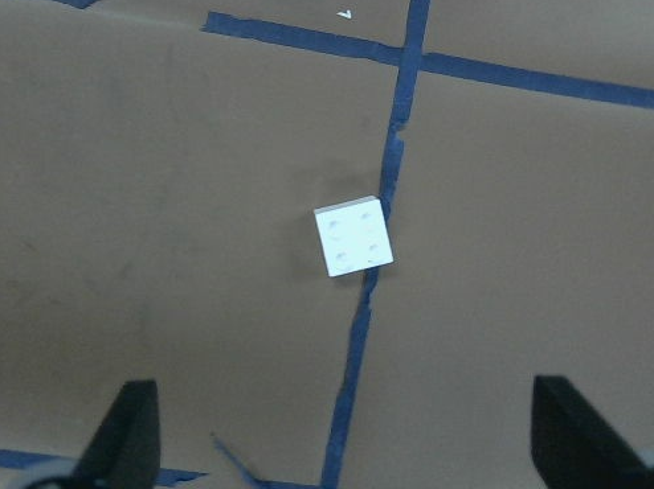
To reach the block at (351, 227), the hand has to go right.
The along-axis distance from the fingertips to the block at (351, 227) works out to 13.7 centimeters.
